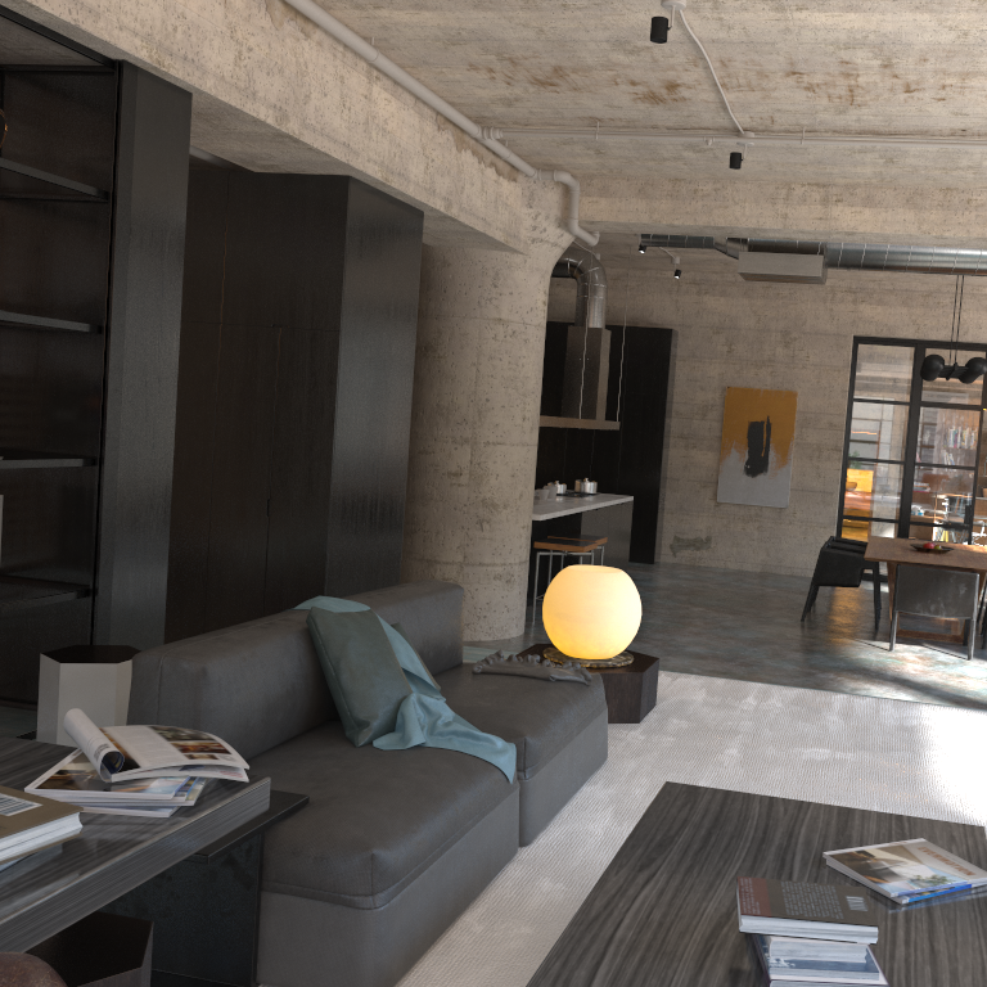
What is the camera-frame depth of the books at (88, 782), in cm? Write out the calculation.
Edge pixels: (25, 791), (193, 779)
True span across the view ≈ 32.6 cm
Span in pixels = √((193 − 25)² + (791 − 779)²) = 168 px
Focal length ≈ 1140 px
Distance = focal length × true span / span in pixels = 1140 × 32.6 / 168 = 221.2 cm
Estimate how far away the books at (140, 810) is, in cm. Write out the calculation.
Edge pixels: (82, 811), (207, 782)
True span across the view ≈ 25.0 cm
Span in pixels = √((207 − 82)² + (811 − 782)²) = 128 px
Distance = focal length × true span / span in pixels = 1140 × 25.0 / 128 = 222.7 cm
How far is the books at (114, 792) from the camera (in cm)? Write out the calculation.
Edge pixels: (27, 792), (195, 787)
True span across the view ≈ 32.7 cm
Span in pixels = √((195 − 27)² + (792 − 787)²) = 168 px
Distance = focal length × true span / span in pixels = 1140 × 32.7 / 168 = 221.9 cm
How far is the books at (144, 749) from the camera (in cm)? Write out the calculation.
Edge pixels: (67, 732), (249, 765)
True span across the view ≈ 37.0 cm
Span in pixels = √((249 − 67)² + (765 − 732)²) = 185 px
Distance = focal length × true span / span in pixels = 1140 × 37.0 / 185 = 228.0 cm
